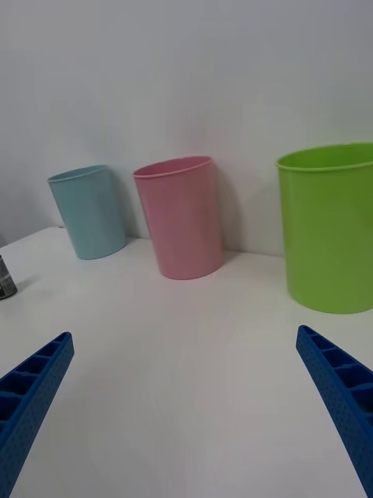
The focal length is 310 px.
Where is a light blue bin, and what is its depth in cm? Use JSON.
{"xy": [89, 208], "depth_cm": 73.7}
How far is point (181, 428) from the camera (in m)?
0.348
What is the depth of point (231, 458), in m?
0.309
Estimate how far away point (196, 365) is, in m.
0.424
